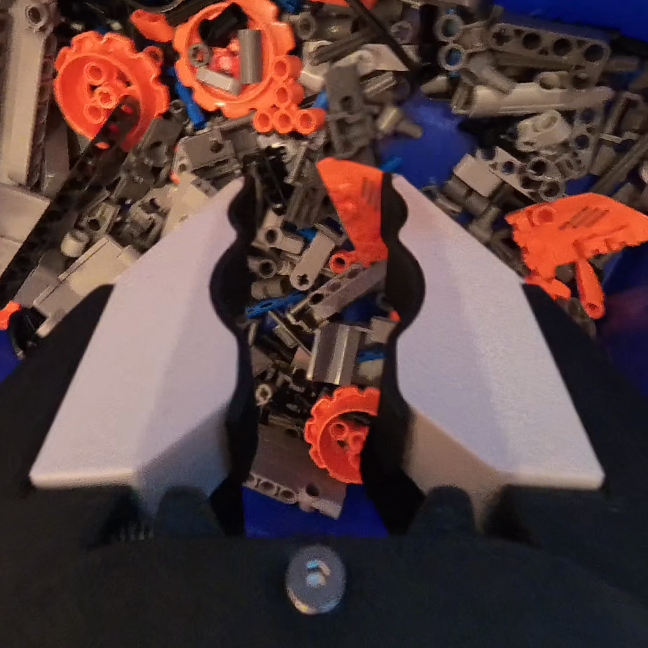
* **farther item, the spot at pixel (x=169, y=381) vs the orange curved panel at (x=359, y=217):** The orange curved panel at (x=359, y=217).
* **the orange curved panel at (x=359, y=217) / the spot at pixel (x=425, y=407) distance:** 96 mm.
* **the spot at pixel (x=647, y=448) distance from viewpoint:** 70 mm.
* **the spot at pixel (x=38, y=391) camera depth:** 76 mm.
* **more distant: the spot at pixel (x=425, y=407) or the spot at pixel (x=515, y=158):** The spot at pixel (x=515, y=158).
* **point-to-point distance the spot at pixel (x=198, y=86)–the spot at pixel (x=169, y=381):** 115 mm.
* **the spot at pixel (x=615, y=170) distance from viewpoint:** 148 mm.
